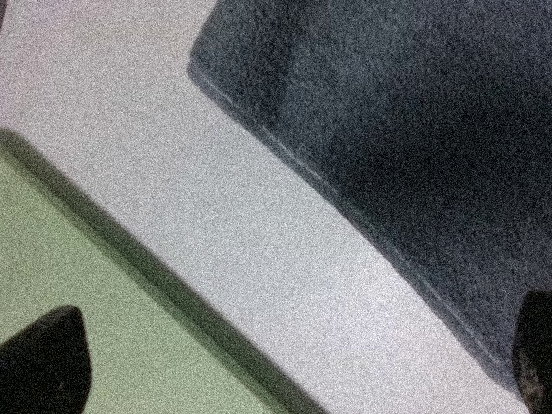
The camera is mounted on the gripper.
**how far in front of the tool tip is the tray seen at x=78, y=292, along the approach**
Around 0.152 meters

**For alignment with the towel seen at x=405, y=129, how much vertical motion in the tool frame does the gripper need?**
Up 0.032 meters

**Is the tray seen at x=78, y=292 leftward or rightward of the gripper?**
Left

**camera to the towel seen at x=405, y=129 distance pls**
Around 0.167 meters

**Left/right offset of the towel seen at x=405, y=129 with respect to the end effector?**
Right 0.046 meters

